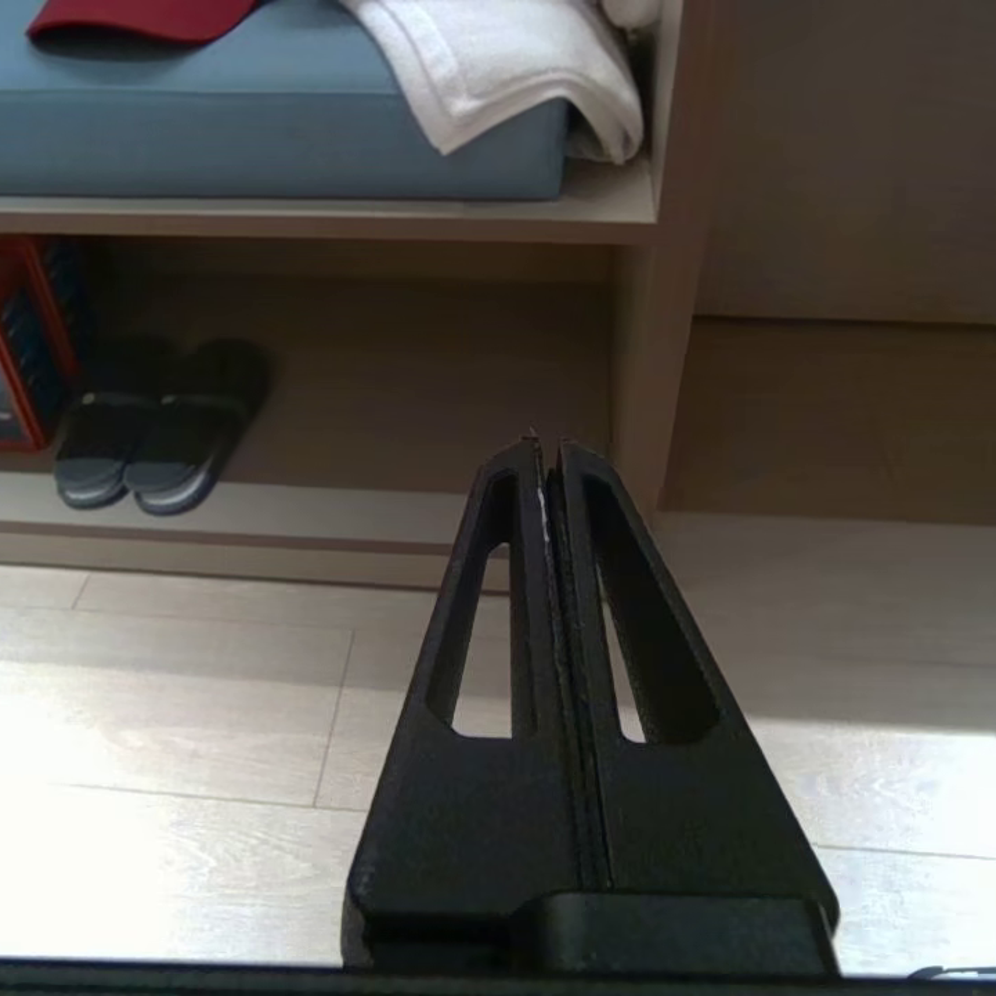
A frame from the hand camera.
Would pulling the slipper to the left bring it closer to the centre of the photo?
no
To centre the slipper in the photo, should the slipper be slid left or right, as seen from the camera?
right
